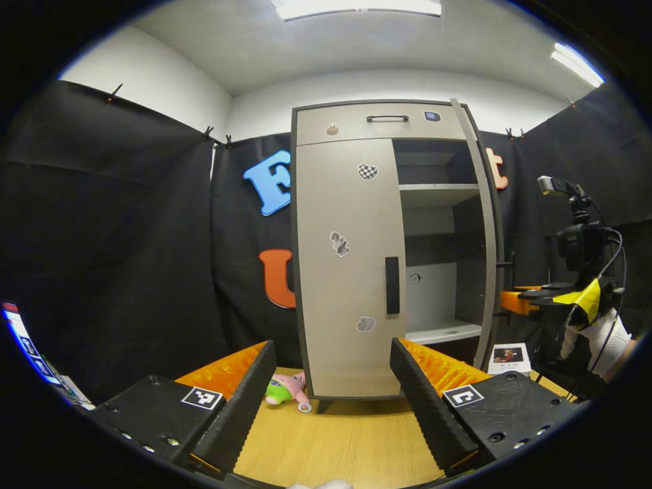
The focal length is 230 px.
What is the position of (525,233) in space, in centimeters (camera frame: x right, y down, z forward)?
(81.8, -5.2, 67.2)

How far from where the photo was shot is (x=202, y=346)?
837 millimetres

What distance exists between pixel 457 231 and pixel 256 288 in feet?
2.91

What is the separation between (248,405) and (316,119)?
650 mm

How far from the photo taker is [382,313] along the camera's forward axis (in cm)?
48.9

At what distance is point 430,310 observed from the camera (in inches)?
27.55

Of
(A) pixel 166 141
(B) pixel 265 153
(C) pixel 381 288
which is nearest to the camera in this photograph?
(C) pixel 381 288

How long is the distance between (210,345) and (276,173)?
0.99m

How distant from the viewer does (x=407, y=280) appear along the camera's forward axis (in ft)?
2.35

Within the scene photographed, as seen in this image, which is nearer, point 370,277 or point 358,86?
point 370,277

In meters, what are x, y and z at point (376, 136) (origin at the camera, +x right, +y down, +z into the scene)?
(0.124, -0.309, 0.505)

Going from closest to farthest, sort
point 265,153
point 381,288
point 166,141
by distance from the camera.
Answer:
point 381,288, point 166,141, point 265,153

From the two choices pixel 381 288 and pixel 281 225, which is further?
pixel 281 225

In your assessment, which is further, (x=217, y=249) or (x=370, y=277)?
(x=217, y=249)

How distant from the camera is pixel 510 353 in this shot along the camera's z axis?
463 mm

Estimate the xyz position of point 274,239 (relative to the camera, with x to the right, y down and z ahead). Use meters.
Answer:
(-0.233, -0.027, 1.015)

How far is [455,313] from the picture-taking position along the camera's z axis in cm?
68.1

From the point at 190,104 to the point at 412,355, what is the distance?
1.83 meters

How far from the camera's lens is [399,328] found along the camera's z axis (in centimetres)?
48.3

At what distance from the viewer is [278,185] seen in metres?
1.02

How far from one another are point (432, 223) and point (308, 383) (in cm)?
68.5

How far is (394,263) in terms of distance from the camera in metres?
0.47

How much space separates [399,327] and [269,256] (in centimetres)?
70.0
